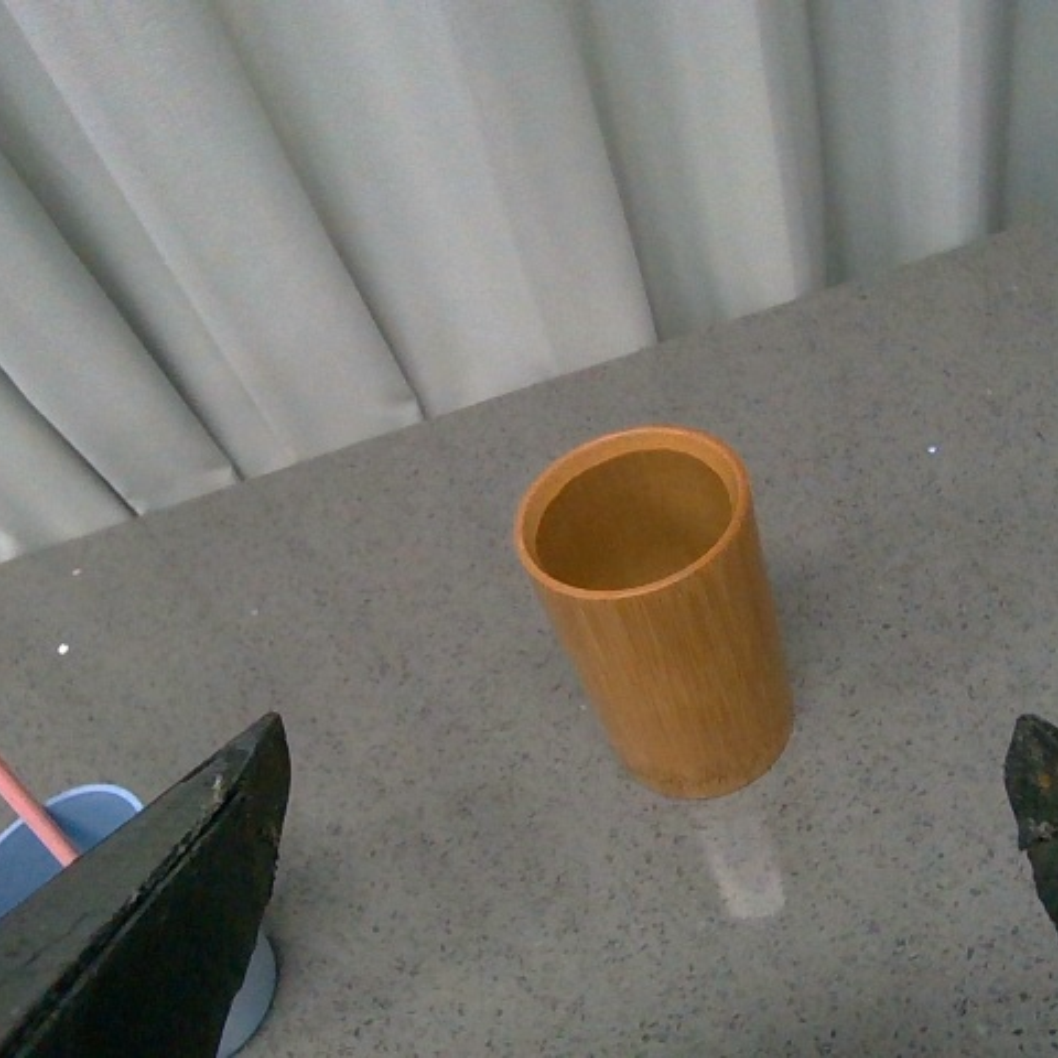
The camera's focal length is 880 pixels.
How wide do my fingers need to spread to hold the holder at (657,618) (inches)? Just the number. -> 3.0
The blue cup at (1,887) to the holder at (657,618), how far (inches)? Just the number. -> 9.7
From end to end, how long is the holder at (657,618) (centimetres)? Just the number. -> 15.0
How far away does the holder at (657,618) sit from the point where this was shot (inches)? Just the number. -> 11.1
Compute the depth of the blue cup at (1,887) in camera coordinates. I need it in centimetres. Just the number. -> 30.2
